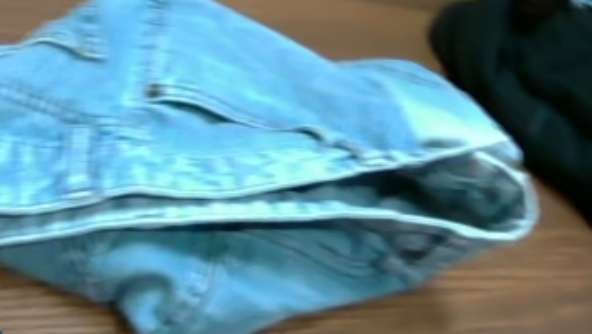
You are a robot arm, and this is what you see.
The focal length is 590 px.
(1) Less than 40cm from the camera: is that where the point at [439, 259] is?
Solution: Yes.
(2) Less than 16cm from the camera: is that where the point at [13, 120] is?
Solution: No.
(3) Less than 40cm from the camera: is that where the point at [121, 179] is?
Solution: Yes.
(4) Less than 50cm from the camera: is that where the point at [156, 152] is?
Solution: Yes.
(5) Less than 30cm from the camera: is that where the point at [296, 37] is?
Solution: No.
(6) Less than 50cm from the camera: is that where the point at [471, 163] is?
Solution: Yes.
